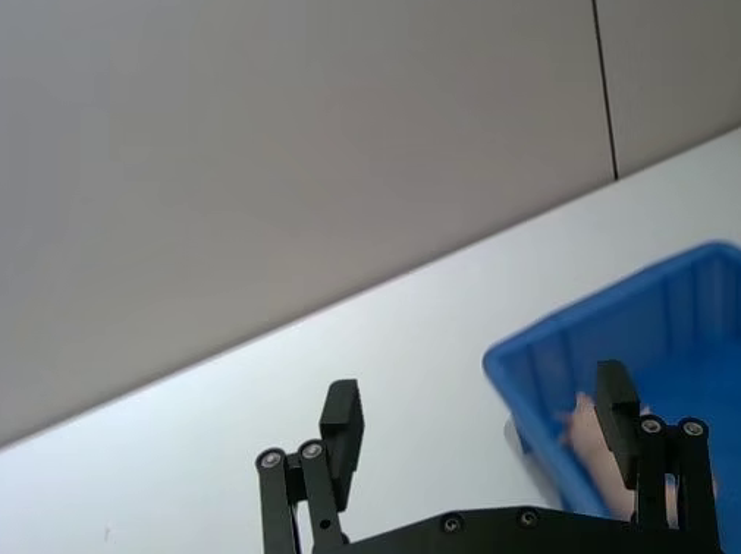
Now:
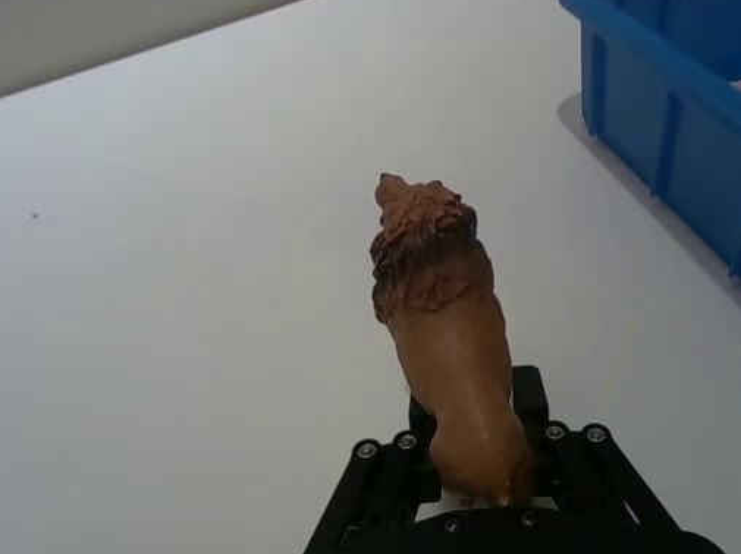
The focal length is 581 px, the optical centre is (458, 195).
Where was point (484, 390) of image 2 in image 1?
out of view
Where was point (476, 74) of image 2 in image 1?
[447, 389]
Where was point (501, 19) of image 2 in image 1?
[470, 334]
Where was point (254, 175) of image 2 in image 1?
hidden
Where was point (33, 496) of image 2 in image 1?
out of view
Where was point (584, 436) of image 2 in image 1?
out of view
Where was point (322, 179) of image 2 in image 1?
hidden
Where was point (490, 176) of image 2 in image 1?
[450, 492]
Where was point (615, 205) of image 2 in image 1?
hidden
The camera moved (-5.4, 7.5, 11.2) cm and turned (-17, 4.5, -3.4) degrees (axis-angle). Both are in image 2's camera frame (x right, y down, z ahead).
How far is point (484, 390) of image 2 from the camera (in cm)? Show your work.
Match in image 1: out of view, so can't triangulate
Depth by eye ≈ 13.6 cm
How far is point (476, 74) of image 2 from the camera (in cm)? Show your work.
Match in image 1: (447, 389)
Lens distortion: small
Without the rotation = (447, 389) rotated by (17, -4.5, 3.4) degrees = (397, 208)
Disparity in y = 208 - 74 = 134 px
Pixels from centre = 208 - 195 = 13 px
Depth = (focal length · move down - pixels from centre · move ahead) / disparity = (581 · 7.5 - 13 · 11.2) / 134 = (4357.5 - 145.6) / 134 = 4211.9 / 134 = 31.4 cm
